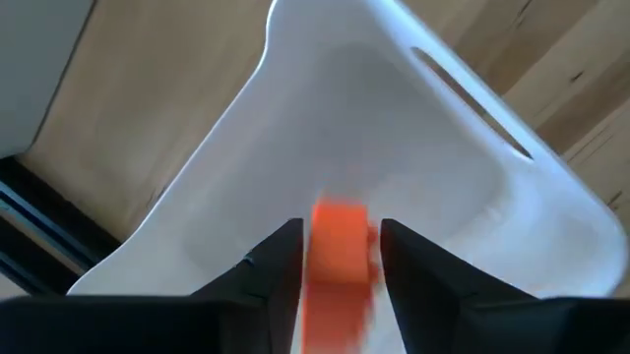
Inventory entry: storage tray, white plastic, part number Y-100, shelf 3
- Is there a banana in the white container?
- No, there is no banana in view.
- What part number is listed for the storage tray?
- Y-100
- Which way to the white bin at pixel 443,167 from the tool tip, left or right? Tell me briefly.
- It's right for the white bin at pixel 443,167.
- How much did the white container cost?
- I can't tell its price from the photo.
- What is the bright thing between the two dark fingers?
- An orange block
